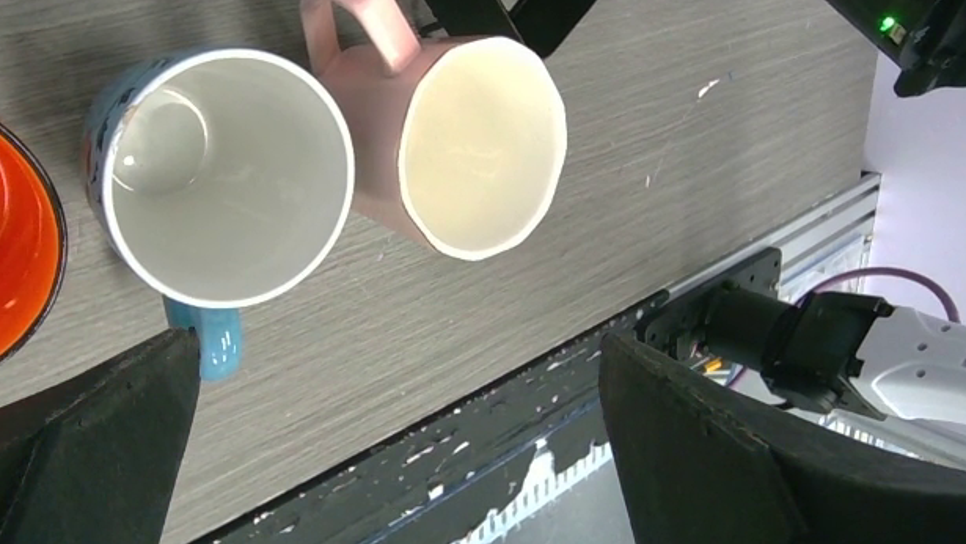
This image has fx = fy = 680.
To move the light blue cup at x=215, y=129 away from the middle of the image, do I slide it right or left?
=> left
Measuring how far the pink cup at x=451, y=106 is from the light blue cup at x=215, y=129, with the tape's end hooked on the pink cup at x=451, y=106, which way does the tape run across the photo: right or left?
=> left
